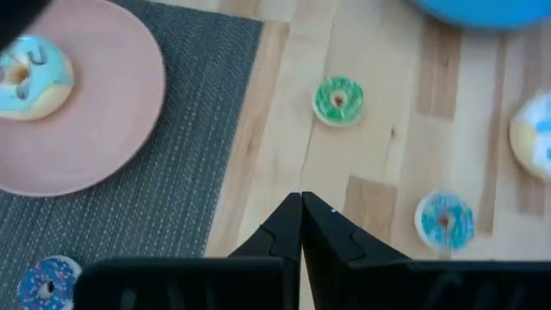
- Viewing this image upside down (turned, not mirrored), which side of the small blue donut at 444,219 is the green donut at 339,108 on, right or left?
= right
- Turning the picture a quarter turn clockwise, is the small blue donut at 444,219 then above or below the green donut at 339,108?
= below
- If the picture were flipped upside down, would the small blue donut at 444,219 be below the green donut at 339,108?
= no
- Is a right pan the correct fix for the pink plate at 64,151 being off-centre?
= no
